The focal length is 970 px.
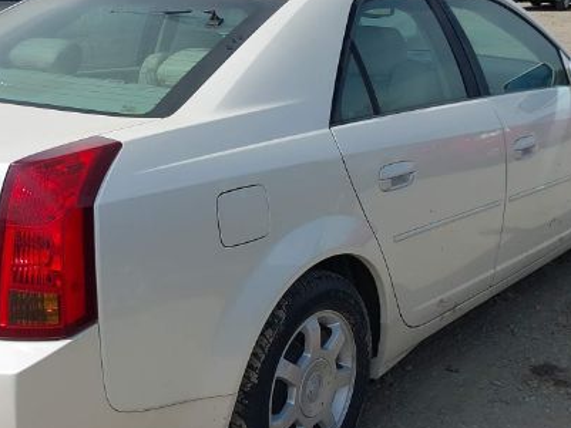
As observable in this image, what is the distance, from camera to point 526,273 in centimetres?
448

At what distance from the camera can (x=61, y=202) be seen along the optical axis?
2275 mm

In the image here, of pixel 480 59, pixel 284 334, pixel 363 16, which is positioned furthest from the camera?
pixel 480 59

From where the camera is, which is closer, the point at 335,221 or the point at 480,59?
the point at 335,221

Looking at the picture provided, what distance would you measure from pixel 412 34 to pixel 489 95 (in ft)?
1.54

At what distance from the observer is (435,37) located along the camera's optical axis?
12.6 ft

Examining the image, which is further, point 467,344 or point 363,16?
point 467,344

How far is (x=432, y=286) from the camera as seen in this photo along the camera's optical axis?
11.8 ft

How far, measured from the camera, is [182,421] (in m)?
2.60

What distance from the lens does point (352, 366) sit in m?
3.23

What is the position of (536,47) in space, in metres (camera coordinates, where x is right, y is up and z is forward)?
(1.14, 0.77, 4.60)

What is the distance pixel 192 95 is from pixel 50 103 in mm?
453

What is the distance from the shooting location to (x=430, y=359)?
421 cm

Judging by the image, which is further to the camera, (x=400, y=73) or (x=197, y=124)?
(x=400, y=73)

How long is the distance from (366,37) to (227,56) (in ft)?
2.19

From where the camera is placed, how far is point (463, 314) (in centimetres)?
427

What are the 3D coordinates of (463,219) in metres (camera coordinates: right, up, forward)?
(0.65, -0.02, 3.70)

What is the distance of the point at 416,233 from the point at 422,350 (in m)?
1.03

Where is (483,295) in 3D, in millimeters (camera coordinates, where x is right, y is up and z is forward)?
(797, -329, 4074)

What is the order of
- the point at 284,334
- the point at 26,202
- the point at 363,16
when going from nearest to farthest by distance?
the point at 26,202
the point at 284,334
the point at 363,16

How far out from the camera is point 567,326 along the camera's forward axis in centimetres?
459

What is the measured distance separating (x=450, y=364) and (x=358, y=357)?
40.2 inches

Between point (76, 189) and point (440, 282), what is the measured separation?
68.9 inches
